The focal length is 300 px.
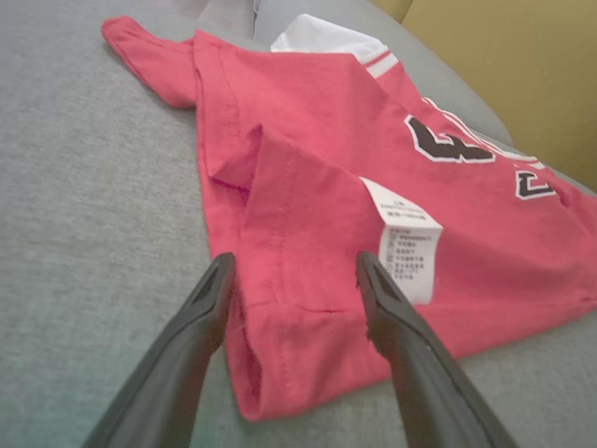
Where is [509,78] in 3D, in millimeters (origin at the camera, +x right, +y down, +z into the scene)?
(544, -375, 787)

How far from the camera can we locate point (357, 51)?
0.247 m

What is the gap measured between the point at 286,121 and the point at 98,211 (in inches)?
3.96

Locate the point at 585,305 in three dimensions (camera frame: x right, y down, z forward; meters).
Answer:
(0.167, 0.047, 0.170)

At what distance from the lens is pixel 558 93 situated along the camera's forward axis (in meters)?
0.663

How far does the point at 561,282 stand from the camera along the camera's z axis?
16.8 cm

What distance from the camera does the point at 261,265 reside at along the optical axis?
113 mm

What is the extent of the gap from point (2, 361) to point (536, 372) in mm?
206

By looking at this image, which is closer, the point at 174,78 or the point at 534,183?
the point at 174,78

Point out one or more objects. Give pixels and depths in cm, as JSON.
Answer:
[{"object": "white care label", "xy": [409, 239], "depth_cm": 12.0}, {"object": "yellow backrest", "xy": [549, 81], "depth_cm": 68.7}]

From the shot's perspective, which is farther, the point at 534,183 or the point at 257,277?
the point at 534,183

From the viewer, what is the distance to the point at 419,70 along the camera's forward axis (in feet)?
2.093

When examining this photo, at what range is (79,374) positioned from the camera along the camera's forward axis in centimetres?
7.7

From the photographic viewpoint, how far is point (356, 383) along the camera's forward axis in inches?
3.97

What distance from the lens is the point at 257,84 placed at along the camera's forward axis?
0.185 metres

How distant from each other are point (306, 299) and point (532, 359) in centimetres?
12.3

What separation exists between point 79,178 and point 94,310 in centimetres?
5.4

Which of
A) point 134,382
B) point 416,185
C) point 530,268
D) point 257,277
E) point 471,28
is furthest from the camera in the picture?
point 471,28
